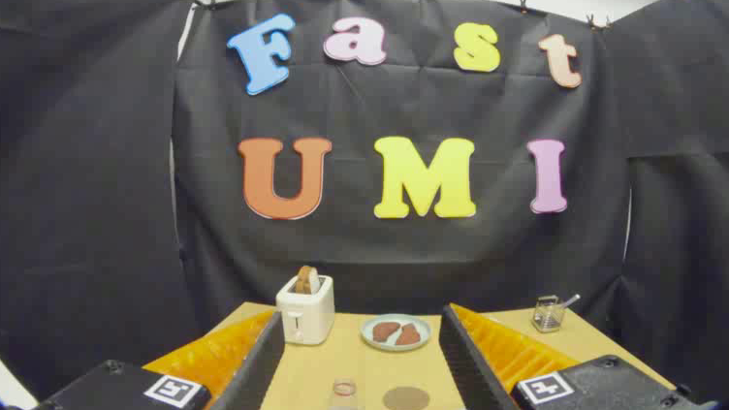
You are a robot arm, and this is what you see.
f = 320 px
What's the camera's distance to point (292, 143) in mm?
1052 mm
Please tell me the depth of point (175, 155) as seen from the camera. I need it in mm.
1001 mm
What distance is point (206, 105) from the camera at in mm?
1012 mm
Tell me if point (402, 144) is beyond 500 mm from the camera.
yes
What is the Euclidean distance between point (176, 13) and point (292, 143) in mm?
827 mm
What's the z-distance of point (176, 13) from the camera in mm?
870 mm
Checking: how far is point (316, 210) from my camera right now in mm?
1050 mm
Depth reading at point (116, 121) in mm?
748 mm
